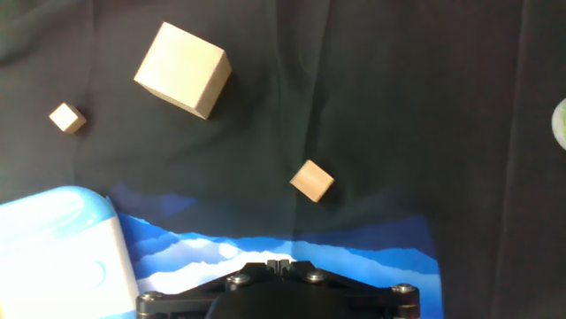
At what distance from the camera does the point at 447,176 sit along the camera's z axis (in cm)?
41.7

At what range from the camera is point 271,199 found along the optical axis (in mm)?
409

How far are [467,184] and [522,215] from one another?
0.07 metres

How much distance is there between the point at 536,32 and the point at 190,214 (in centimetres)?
41.5

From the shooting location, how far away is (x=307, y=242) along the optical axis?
40.6 cm

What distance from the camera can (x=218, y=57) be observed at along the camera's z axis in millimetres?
359

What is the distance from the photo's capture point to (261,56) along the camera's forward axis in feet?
1.38

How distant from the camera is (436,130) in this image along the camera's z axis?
42.0 centimetres

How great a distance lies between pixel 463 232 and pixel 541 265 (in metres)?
0.09

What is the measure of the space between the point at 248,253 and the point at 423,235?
180 millimetres

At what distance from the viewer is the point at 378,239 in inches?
16.11

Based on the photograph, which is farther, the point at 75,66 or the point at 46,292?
the point at 75,66

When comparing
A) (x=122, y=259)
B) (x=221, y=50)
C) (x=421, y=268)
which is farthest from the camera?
(x=421, y=268)

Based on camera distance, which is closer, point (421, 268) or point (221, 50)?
point (221, 50)

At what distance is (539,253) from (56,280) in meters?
0.47

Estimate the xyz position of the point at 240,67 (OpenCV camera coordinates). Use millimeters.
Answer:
(-47, -92, 419)

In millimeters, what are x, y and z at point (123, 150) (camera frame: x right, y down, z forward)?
(-165, -6, 408)

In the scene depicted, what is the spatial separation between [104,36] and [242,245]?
259 millimetres

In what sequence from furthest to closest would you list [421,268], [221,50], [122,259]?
[421,268] > [122,259] > [221,50]

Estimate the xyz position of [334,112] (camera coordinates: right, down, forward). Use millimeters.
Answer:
(51, -46, 419)

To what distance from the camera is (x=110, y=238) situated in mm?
380

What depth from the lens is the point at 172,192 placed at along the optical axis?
1.334 ft
